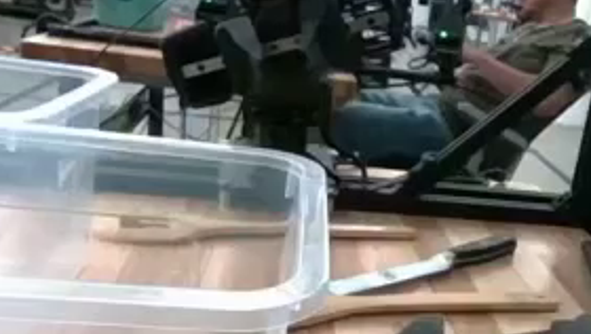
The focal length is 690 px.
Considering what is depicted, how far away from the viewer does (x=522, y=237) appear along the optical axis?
818mm

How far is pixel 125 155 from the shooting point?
1.211ft

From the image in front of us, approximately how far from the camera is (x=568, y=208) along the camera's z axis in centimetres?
86.9

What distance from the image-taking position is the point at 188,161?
1.199 feet

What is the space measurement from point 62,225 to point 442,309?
12.77 inches

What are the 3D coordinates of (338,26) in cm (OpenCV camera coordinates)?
(3.7, -11.2, 57.1)

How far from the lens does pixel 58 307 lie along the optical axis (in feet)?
0.666

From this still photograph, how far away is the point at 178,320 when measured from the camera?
0.670 feet

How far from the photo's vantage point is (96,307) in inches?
7.98

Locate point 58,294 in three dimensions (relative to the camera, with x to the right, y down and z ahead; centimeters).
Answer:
(-6.4, 3.6, 20.4)

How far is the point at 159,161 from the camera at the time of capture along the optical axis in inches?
14.47

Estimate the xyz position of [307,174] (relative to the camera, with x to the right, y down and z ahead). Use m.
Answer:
(0.007, 0.004, 0.331)

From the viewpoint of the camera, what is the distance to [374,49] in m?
0.603
